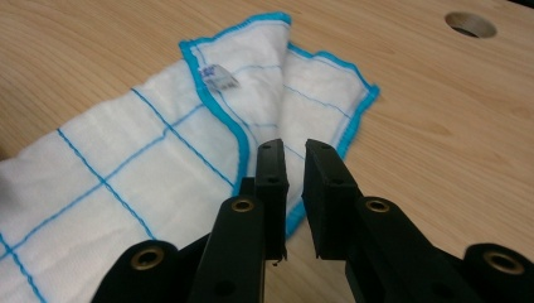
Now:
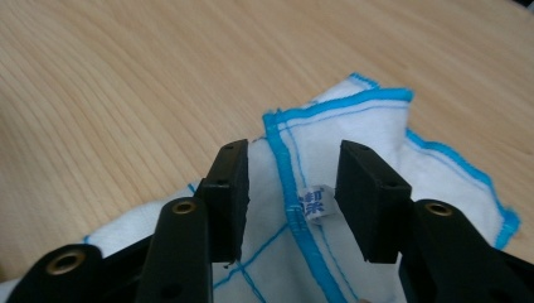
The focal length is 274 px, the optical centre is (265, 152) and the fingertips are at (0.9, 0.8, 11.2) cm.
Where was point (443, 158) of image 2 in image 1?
[323, 59]
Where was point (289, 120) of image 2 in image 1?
[198, 44]
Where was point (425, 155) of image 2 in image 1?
[310, 61]
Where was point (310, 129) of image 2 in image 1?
[214, 46]
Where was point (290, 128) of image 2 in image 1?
[199, 48]
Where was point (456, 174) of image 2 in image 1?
[331, 67]
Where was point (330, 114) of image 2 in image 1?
[227, 35]
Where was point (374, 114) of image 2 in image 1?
[258, 29]
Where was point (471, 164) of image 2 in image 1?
[341, 59]
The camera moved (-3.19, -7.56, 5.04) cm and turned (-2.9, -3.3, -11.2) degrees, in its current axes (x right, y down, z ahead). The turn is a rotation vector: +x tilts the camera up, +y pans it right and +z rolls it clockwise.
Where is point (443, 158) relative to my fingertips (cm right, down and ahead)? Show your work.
Match in image 1: (323, 59)
Lens distortion: small
Without the rotation = (323, 59) rotated by (2.9, 3.3, 11.2) degrees = (360, 57)
Shift in y = 57 - 158 = -101 px
Pixels from centre = 57 - 152 = -95 px
Depth = (focal length · move down - pixels from centre · move ahead) / shift = (274 · (-7.56) - (-95) · 5.04) / (-101) = (-2071.44 - (-478.8)) / (-101) = -1592.64 / (-101) = 15.8 cm
Right of the camera = (x - centre x) · depth / focal length = (443 - 265) · 15.8 / 274 = 10.3 cm
Down from the camera = (y - centre y) · depth / focal length = (158 - 152) · 15.8 / 274 = 0.3 cm
Offset = (right, down, depth) - fingertips = (10.3, 0.3, 15.8) - (0.9, 0.8, 11.2) = (9.4, -0.5, 4.6) cm
Between the fingers? no
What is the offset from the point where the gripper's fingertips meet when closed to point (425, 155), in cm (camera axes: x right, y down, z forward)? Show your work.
Match in image 1: (310, 61)
Lens distortion: small
Without the rotation = (310, 61) rotated by (2.9, 3.3, 11.2) degrees = (346, 57)
Shift in y = 57 - 155 = -98 px
Pixels from centre = 57 - 152 = -95 px
Depth = (focal length · move down - pixels from centre · move ahead) / shift = (274 · (-7.56) - (-95) · 5.04) / (-98) = (-2071.44 - (-478.8)) / (-98) = -1592.64 / (-98) = 16.3 cm
Right of the camera = (x - centre x) · depth / focal length = (425 - 265) · 16.3 / 274 = 9.5 cm
Down from the camera = (y - centre y) · depth / focal length = (155 - 152) · 16.3 / 274 = 0.2 cm
Offset = (right, down, depth) - fingertips = (9.5, 0.2, 16.3) - (0.9, 0.8, 11.2) = (8.6, -0.6, 5.1) cm
Between the fingers? no
